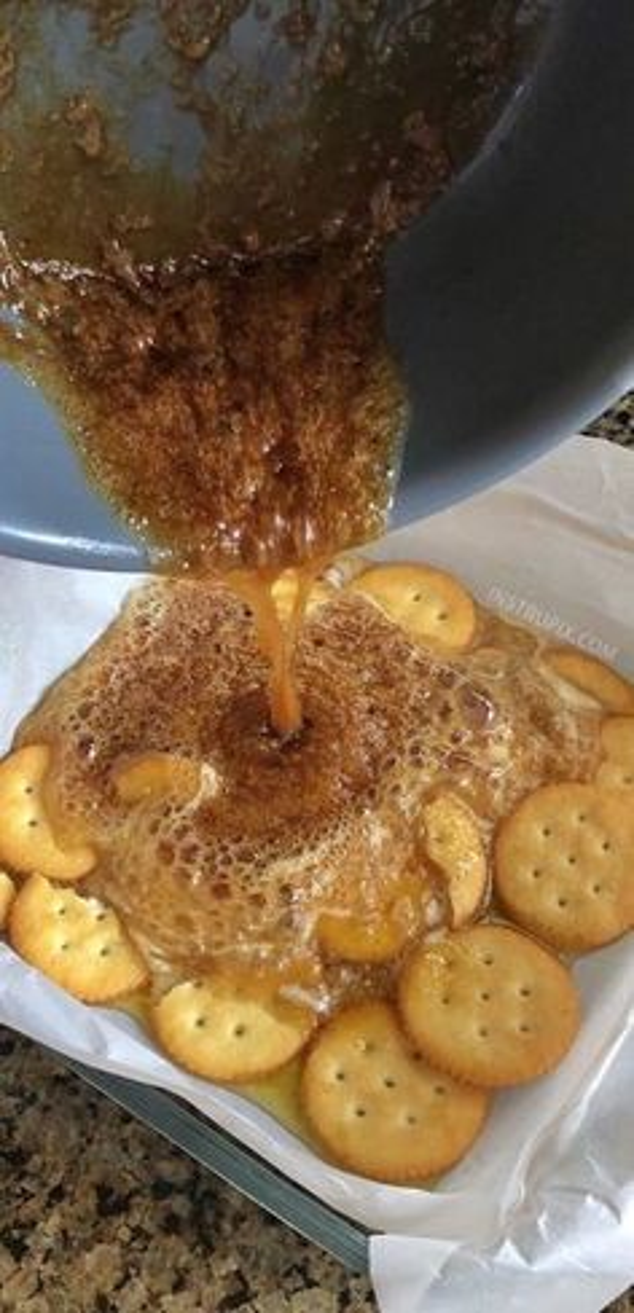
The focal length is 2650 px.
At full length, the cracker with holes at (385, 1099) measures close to 4.6 cm.
